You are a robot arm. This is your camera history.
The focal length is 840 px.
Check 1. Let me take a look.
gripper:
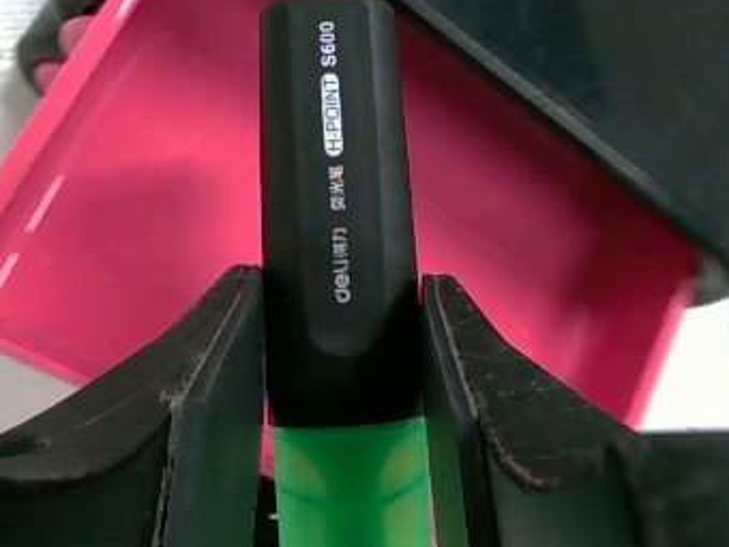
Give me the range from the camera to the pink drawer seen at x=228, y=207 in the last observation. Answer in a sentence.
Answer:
It's 21.1 cm away.
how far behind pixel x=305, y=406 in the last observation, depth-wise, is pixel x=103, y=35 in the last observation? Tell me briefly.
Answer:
Just about 2.8 cm.
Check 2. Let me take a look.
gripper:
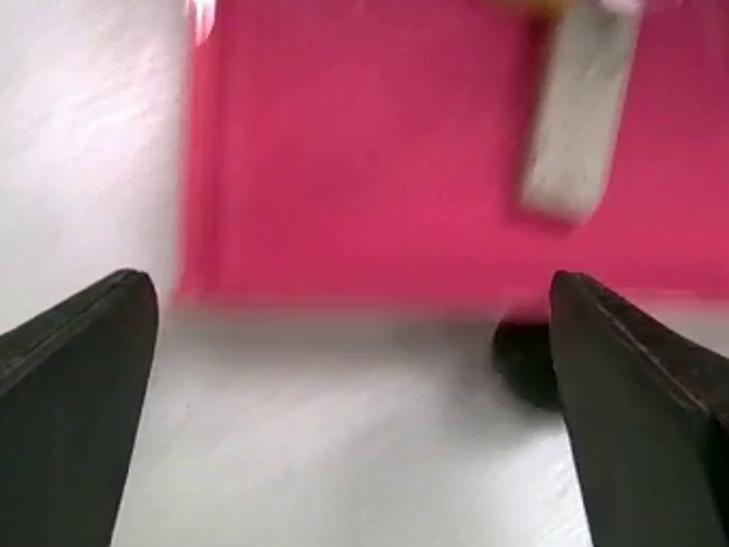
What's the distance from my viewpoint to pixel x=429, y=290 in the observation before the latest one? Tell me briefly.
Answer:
13.0 cm, roughly.
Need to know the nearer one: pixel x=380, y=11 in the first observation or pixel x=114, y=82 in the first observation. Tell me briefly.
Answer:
pixel x=380, y=11 in the first observation
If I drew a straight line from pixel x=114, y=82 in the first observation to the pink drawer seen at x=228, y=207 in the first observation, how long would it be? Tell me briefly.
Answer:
Best guess: 4.1 cm.
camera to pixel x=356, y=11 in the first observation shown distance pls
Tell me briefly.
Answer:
Somewhere near 14.2 cm.
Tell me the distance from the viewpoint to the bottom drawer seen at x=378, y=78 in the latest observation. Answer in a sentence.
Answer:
It's roughly 20.2 cm from the lens.
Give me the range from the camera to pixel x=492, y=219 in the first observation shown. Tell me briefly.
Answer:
Estimated at 24.3 cm.
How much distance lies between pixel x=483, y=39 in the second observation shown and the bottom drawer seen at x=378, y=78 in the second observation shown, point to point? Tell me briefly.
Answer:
Looks like 2.9 cm.
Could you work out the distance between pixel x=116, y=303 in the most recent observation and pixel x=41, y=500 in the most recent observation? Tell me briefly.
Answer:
Around 3.5 cm.
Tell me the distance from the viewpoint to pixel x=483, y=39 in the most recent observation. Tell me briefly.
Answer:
Roughly 20.6 cm.
